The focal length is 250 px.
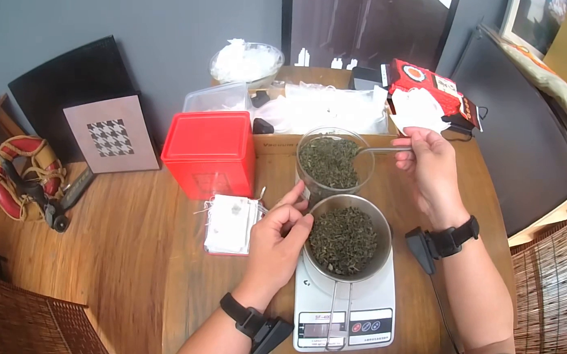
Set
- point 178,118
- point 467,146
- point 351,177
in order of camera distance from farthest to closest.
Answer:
point 467,146 → point 351,177 → point 178,118

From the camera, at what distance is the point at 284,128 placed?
0.445m

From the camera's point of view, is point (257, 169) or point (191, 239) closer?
point (191, 239)

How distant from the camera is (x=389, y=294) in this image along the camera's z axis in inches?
12.78

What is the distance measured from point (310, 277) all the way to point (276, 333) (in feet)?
0.308

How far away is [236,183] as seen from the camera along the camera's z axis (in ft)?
1.224

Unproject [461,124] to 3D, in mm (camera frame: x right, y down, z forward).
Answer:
(464, -141, 524)

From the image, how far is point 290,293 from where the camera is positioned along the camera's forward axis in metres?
0.352

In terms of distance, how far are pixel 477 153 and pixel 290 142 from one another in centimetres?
48.0

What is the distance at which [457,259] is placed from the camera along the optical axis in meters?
0.253

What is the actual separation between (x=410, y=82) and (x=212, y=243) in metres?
0.489

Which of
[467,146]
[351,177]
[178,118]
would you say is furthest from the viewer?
[467,146]

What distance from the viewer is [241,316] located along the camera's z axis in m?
0.271

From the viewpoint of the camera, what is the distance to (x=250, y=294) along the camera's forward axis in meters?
0.283

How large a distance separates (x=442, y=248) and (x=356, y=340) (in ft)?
0.582

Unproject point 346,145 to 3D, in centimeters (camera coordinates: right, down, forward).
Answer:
(9.1, -4.5, 35.1)

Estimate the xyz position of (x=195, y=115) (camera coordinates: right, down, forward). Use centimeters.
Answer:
(-13.6, -9.5, 36.3)

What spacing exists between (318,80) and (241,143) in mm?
350

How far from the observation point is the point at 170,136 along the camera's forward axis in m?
0.339

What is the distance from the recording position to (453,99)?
43.9cm

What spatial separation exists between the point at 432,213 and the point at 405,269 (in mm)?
135

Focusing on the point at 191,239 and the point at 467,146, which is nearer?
the point at 191,239
